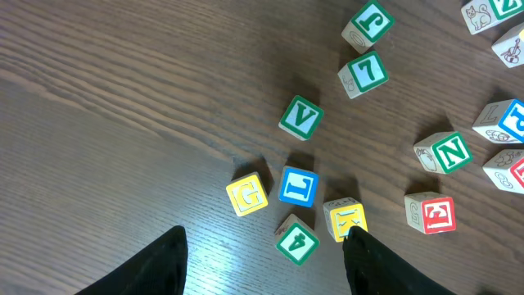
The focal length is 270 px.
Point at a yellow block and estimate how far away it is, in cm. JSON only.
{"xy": [246, 192], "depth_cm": 23.7}
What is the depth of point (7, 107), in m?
0.268
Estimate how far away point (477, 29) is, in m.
0.259
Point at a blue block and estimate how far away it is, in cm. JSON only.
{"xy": [299, 183], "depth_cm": 23.7}
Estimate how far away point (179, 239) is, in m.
0.089
